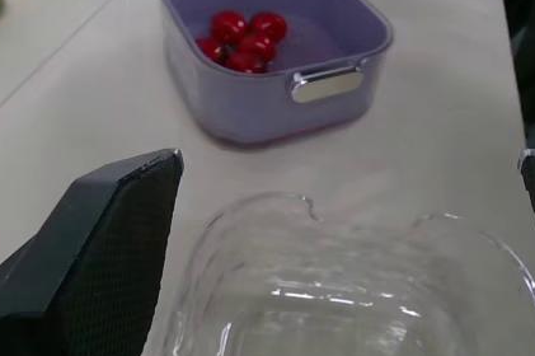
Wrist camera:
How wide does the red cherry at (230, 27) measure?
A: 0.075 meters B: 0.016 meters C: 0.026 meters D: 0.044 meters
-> C
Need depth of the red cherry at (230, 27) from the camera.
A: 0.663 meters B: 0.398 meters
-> B
